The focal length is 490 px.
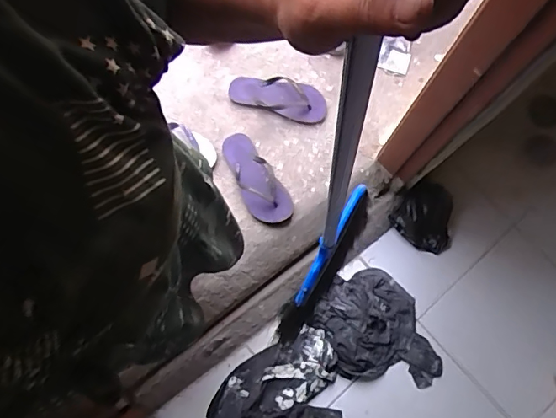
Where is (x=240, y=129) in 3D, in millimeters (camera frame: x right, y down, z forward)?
(-97, -209, 1293)

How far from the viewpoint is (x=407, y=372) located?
125.9cm

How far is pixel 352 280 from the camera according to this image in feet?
4.345

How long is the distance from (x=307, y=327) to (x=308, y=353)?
0.217ft

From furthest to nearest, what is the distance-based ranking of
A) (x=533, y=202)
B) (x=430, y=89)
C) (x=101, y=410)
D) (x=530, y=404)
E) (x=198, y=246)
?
(x=533, y=202)
(x=530, y=404)
(x=101, y=410)
(x=430, y=89)
(x=198, y=246)

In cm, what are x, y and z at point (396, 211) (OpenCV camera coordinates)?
(32.2, 0.6, 133.6)

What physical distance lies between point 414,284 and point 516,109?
2.036 feet

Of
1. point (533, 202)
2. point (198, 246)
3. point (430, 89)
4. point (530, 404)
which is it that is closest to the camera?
point (198, 246)

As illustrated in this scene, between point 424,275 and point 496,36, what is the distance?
2.583ft

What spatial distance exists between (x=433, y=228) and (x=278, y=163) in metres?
0.434

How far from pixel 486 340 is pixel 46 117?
128.7 cm

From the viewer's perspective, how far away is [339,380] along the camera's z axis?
126.3 centimetres

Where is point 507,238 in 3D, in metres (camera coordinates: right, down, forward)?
(0.632, 0.082, 1.353)

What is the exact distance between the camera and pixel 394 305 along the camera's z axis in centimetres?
128.9

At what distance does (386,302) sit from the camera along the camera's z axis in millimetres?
1297

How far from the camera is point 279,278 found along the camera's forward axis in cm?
128.3

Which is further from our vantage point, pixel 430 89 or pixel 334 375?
pixel 334 375

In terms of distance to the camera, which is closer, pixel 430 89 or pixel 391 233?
pixel 430 89

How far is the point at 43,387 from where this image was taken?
31.4 cm

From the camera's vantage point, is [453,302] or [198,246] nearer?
[198,246]

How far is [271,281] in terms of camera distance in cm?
127.9

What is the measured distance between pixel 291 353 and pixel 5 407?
1.056 m
